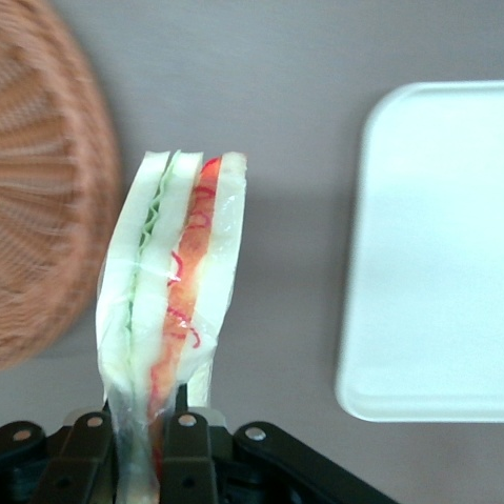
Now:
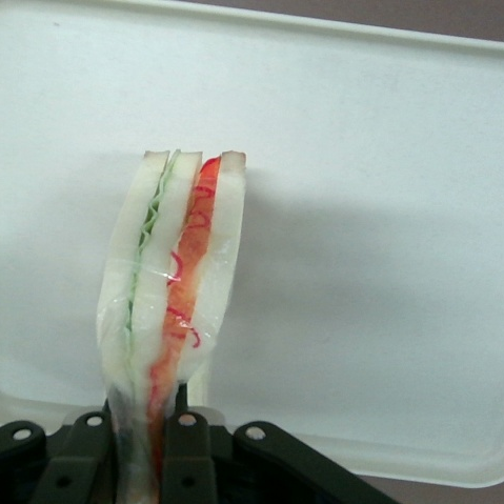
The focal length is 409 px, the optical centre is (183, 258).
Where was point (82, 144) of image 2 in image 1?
[453, 189]
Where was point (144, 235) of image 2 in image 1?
moved
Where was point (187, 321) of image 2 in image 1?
moved
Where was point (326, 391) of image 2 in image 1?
out of view
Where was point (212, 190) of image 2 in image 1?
moved
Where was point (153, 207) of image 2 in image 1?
moved
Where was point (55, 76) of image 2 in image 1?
[438, 141]
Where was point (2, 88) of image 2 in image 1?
[394, 156]
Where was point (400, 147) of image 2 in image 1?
out of view
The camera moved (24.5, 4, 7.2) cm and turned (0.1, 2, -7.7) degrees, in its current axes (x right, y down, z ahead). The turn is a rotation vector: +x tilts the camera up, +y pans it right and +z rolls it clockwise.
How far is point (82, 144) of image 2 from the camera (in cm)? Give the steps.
In image 1: (453, 189)
Lens distortion: small
Corrected for the turn = (453, 189) rotated by (-0.1, -2, 7.7) degrees = (439, 226)
Disparity in x = 439 - 82 = 357 px
Pixels from centre = 439 - 183 = 256 px
Depth = (focal length * move right - pixels from centre * move ahead) / disparity = (409 * 24.5 - 256 * 7.2) / 357 = (10020.5 - 1843.2) / 357 = 8177.3 / 357 = 22.9 cm
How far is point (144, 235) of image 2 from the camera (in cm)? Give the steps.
In image 1: it moved, so can't triangulate
Depth by eye ~ 15.5 cm
